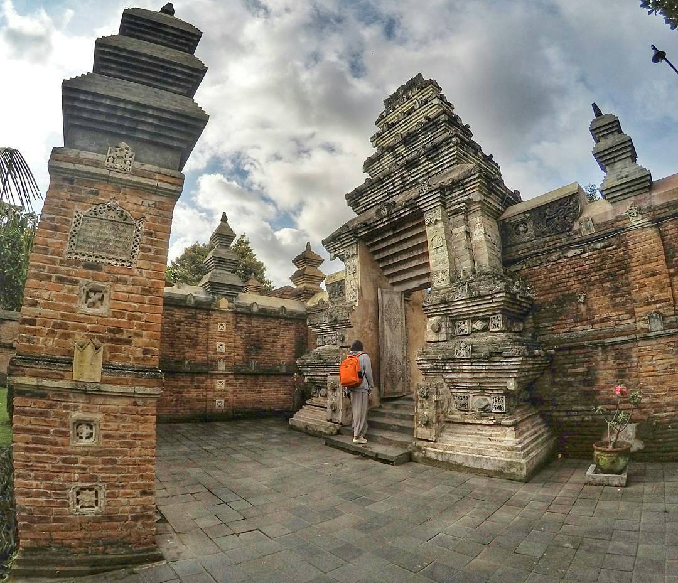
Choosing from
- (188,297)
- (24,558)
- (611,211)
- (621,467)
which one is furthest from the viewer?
(188,297)

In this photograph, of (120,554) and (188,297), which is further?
(188,297)

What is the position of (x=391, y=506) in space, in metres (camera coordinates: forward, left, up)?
(3.77, -0.57, -2.33)

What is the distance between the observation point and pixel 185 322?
9.12 metres

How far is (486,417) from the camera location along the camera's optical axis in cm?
511

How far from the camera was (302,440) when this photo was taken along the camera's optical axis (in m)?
6.83

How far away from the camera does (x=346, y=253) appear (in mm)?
8375

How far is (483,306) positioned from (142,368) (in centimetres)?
485

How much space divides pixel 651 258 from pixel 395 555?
5.34m

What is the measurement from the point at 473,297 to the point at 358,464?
3.20 m

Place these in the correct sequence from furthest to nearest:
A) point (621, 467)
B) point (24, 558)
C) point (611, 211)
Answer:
1. point (611, 211)
2. point (621, 467)
3. point (24, 558)

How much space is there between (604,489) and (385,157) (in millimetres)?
7969

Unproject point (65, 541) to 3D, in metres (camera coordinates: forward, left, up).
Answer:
(2.62, 2.07, -1.89)

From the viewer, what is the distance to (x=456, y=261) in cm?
644

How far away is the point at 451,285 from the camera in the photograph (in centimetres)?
617

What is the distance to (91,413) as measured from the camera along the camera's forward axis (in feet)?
9.25

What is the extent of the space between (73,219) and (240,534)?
3165mm

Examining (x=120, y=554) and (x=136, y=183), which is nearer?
(x=120, y=554)

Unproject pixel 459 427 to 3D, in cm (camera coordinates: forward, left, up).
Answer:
(532, -185, -208)

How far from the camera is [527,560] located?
2.67 m

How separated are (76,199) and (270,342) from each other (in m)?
7.58

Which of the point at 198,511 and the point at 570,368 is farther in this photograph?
the point at 570,368

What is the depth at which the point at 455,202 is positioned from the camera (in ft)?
21.6
